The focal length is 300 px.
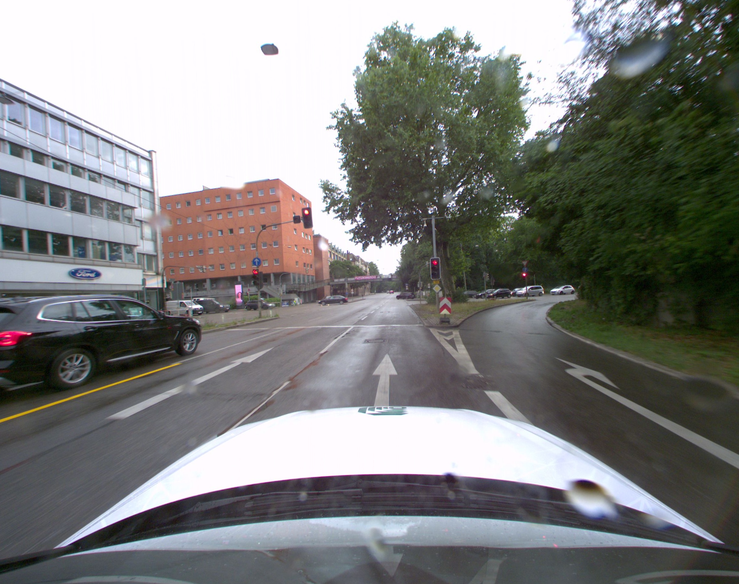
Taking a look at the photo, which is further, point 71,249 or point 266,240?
point 266,240

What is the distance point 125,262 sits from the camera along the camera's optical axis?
88.9 ft

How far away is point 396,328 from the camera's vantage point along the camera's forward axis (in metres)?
12.5

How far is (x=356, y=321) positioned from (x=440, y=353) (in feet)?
30.4

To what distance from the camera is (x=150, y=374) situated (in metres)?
6.16

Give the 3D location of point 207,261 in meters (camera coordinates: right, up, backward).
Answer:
(-37.83, 6.98, -70.87)

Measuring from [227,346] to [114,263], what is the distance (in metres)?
24.2

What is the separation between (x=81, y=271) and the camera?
23458 mm

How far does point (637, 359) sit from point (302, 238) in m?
75.5

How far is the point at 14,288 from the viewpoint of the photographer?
65.3 ft

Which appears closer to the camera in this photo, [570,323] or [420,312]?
[570,323]

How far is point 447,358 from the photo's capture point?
6.92 metres

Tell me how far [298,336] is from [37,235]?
26843 mm

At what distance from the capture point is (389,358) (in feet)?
22.7

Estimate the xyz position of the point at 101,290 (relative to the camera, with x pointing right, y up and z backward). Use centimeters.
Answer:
(-2184, 8, -2488)

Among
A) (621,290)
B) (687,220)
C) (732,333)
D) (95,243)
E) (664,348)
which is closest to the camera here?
(687,220)

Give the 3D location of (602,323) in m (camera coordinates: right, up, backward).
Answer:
(9.37, -1.23, -11.57)

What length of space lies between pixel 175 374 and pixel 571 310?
19.7m

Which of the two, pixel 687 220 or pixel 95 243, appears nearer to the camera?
pixel 687 220

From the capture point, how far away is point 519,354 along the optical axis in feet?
24.2

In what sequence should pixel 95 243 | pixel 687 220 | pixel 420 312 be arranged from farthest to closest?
pixel 95 243
pixel 420 312
pixel 687 220

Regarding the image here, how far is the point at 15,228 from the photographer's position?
20524mm

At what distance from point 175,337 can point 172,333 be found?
136 millimetres
